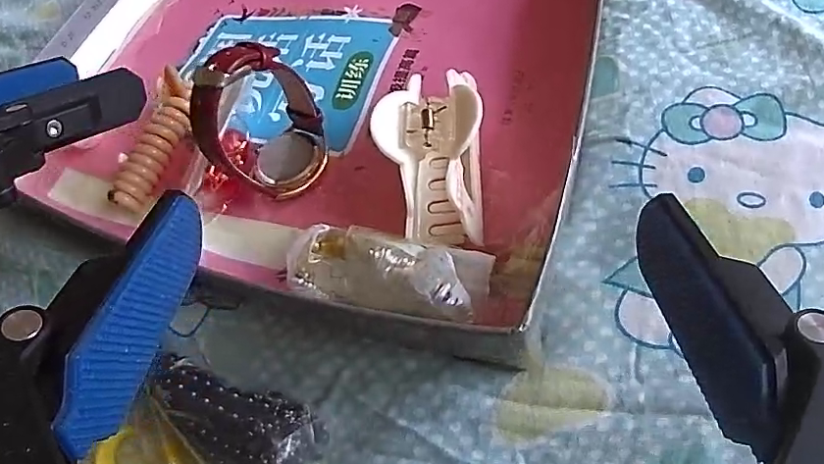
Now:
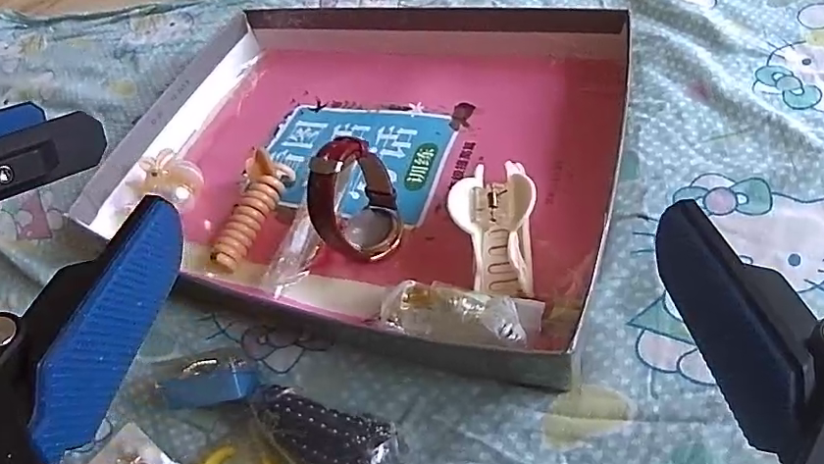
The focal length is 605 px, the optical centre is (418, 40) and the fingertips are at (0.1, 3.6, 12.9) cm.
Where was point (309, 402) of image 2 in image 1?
[206, 378]
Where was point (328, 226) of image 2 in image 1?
[213, 152]
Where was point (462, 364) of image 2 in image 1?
[394, 331]
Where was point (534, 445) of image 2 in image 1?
[482, 440]
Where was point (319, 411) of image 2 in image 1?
[216, 390]
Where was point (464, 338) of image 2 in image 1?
[387, 305]
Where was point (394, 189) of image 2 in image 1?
[319, 109]
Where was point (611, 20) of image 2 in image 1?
out of view
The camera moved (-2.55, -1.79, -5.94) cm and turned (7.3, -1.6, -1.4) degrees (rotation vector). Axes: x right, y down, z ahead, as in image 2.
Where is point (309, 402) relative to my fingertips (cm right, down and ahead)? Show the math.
Match in image 1: (206, 378)
Lens distortion: too large to triangulate
Depth ≈ 22.4 cm
Right of the camera ≈ -4.7 cm
Down from the camera ≈ 15.6 cm
From the fingertips = (right, down, depth) − fingertips = (-4.7, 15.6, 22.4) − (0.1, 3.6, 12.9) = (-4.8, 12.0, 9.5) cm
Between the fingers? no
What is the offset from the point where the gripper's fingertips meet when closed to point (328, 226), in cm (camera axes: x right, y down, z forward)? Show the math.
Match in image 1: (213, 152)
Lens distortion: small
With the camera's turn undone = (213, 152) rotated by (-7.3, 1.6, 1.4) degrees = (222, 228)
Shift in x = 222 − 328 = -106 px
Pixels from centre = 222 − 418 = -196 px
Depth = (focal length × move right − pixels from centre × move ahead) / shift = (605 × (-2.55) − (-196) × (-5.94)) / (-106) = (-1542.75 − 1164.24) / (-106) = -2706.99 / (-106) = 25.5 cm
Right of the camera ≈ -4.0 cm
Down from the camera ≈ 8.1 cm
From the fingertips = (right, down, depth) − fingertips = (-4.0, 8.1, 25.5) − (0.1, 3.6, 12.9) = (-4.1, 4.5, 12.6) cm
Between the fingers? no
